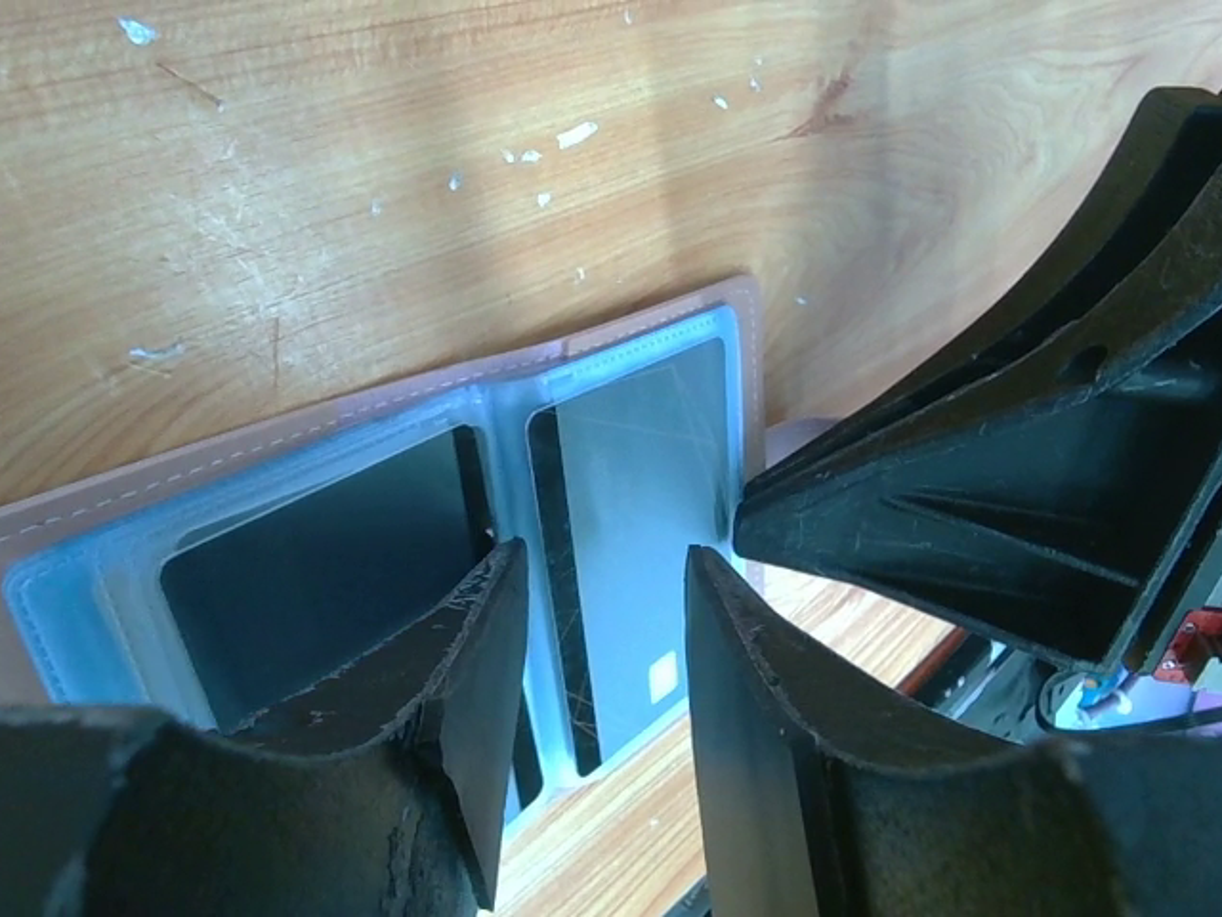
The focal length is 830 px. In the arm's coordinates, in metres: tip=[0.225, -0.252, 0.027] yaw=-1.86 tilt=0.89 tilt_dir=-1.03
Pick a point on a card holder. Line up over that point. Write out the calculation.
Card holder: at (189, 581)
Spot straight below the gripper: (558, 541)
Offset right in the picture ≈ -0.065 m
Offset up in the picture ≈ 0.010 m (as if seen from straight overhead; perspective puts the point's pixel below the landing spot)
Picture right, in the arm's axes = (cos(yaw), sin(yaw)) = (cos(-1.86), sin(-1.86)) = (-0.285, -0.958)
Picture up, in the arm's axes = (-sin(yaw), cos(yaw)) = (0.958, -0.285)
Move = offset right × picture right + offset up × picture up = -0.065 × (-0.285, -0.958) + 0.010 × (0.958, -0.285) = (0.028, 0.059) m
New position = tip + move = (0.225, -0.252) + (0.028, 0.059) = (0.253, -0.193) m
Length of the move = √(0.028² + 0.059²) = 0.065 m
Lined up to begin with (within 0.02 m)? 0.065 ≥ 0.02, so no
